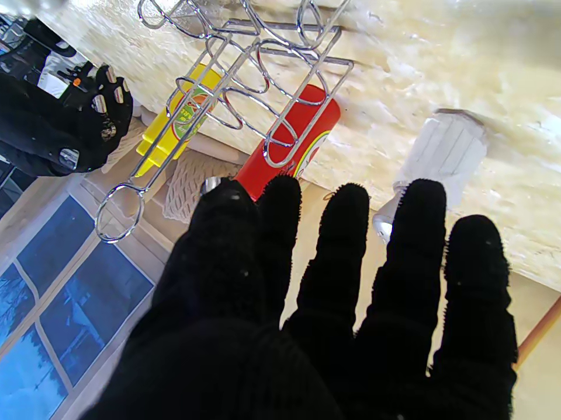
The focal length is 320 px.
Prompt: Does the gap between the lens and point (345, 224) exceed 0.2 metres? Answer yes or no.
Response: no

Prompt: Looking at this photo, would you say point (557, 162) is nearer to the camera than point (29, 238)? Answer yes or no.
Response: yes

Prompt: Camera distance of point (96, 44)?
Response: 0.605 metres

Prompt: How far is point (123, 107) from where the picture was taken?
Response: 0.282 metres

Prompt: What distance separates point (458, 122) from point (123, 107)?
Response: 0.264 metres

Prompt: From point (345, 224), how far is point (413, 103)?
Response: 0.146 metres

Prompt: How much distance separates the camera from point (413, 103)?
Response: 0.222 metres

Prompt: Given 0.39 metres, is point (458, 122) nearer the camera than that? Answer yes or no.
Response: yes

